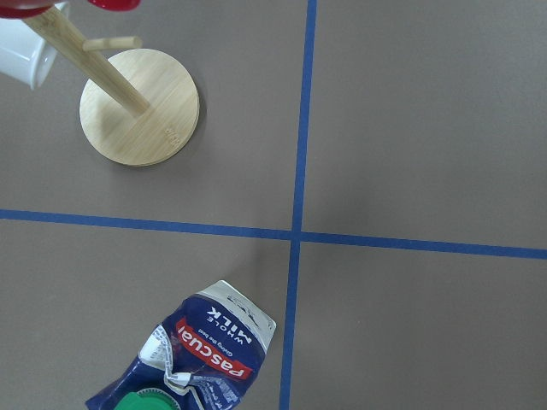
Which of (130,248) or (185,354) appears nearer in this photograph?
(185,354)

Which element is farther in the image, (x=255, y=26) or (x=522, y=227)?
(x=255, y=26)

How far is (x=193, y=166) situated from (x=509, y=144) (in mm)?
329

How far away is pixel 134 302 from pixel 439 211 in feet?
1.070

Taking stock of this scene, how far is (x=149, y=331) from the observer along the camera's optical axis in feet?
1.332

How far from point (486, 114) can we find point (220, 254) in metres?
0.313

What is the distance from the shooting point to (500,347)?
38.9 centimetres

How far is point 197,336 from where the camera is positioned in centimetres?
25.0

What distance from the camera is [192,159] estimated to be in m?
0.422

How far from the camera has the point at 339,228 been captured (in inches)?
16.05

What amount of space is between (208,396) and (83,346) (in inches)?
10.10

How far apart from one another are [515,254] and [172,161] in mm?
364

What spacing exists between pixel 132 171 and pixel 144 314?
0.151 m

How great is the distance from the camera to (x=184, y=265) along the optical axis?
1.349 ft

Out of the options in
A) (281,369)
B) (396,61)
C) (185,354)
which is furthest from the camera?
(396,61)

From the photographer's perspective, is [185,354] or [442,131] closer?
[185,354]

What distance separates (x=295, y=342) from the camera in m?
0.399

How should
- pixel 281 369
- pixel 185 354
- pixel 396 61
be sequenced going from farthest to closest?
1. pixel 396 61
2. pixel 281 369
3. pixel 185 354

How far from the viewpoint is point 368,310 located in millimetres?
398

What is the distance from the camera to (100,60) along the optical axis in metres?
0.311

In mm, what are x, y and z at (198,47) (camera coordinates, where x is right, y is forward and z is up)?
(-82, 435, 175)

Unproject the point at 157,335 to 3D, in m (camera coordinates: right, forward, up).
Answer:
(-0.061, 0.209, -0.067)

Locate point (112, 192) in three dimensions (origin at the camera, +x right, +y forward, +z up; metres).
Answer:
(-0.172, 0.423, 0.016)
